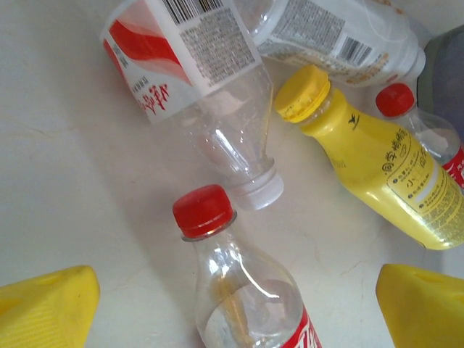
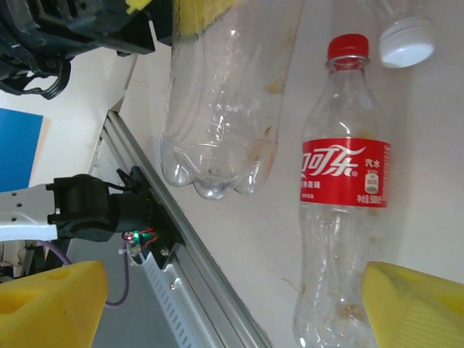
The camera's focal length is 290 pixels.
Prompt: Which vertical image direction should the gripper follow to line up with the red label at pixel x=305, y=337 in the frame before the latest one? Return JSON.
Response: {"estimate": "down"}

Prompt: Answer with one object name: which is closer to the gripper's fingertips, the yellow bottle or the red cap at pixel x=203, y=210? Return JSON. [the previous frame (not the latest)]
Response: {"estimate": "red cap"}

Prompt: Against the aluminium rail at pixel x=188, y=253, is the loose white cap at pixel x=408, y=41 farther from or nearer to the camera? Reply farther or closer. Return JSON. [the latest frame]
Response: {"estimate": "closer"}

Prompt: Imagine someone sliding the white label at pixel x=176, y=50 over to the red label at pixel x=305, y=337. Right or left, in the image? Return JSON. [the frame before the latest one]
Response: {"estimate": "right"}

